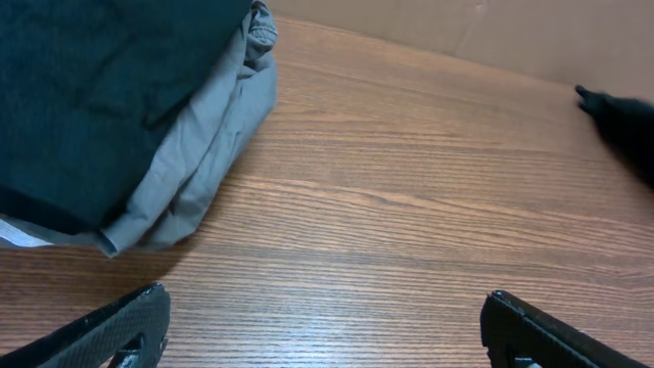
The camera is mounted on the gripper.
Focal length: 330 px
Would shoving the grey garment at (x=223, y=116) leftward bring it closer to the middle of the picture?
[A] yes [B] no
B

Is a left pan the correct fix for the grey garment at (x=223, y=116) being off-centre?
[A] yes [B] no
A

